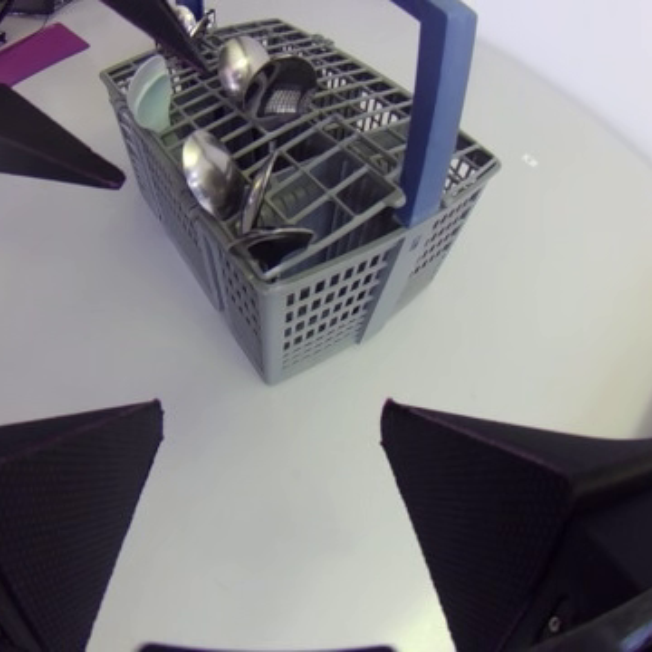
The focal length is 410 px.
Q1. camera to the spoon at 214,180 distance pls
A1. I'd say 5.8 in.

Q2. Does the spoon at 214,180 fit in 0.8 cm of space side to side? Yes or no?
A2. no

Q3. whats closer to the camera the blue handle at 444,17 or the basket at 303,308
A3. That would be the blue handle.

